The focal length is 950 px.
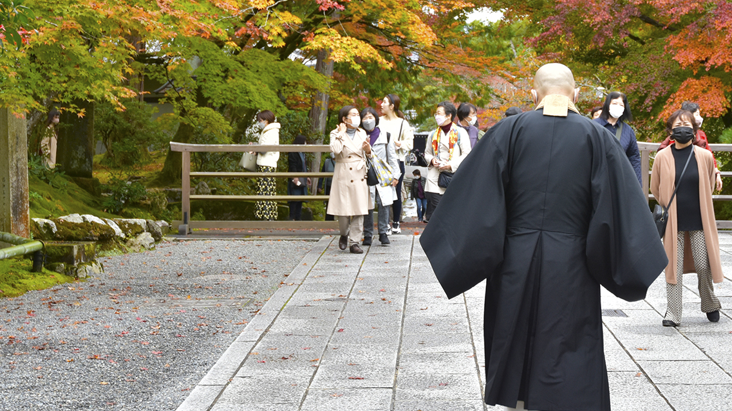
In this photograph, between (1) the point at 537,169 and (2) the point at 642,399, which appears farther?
(2) the point at 642,399

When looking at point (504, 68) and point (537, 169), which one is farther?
point (504, 68)

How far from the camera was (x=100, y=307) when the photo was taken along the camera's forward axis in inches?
304

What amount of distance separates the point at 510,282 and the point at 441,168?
6876 mm

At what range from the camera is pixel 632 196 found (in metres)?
3.54

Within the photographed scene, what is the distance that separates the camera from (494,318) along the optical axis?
3686 millimetres

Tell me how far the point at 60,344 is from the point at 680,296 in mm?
4101

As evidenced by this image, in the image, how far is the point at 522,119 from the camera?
12.0ft

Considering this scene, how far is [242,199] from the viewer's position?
45.2 ft

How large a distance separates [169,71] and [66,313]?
5913 mm

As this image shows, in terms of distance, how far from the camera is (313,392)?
15.8 ft

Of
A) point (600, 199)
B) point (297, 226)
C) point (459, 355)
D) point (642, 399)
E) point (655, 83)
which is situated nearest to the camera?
point (600, 199)

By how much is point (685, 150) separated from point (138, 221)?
7518 mm

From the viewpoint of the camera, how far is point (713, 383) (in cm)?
482

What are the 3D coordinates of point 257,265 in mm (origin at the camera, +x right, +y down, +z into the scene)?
(-1139, 625, 10148)

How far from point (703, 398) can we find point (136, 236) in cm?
839

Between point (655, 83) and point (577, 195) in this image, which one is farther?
point (655, 83)

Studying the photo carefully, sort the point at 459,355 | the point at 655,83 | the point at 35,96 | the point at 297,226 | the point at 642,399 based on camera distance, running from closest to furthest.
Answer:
the point at 642,399
the point at 459,355
the point at 35,96
the point at 297,226
the point at 655,83

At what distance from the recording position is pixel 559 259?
3.55 meters

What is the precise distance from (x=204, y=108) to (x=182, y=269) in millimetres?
4641

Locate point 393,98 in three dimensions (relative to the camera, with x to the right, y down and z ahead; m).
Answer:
(0.32, -1.27, 11.16)

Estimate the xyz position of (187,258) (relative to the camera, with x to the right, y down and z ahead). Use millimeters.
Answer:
(-1970, 579, 10736)

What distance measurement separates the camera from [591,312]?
361 cm
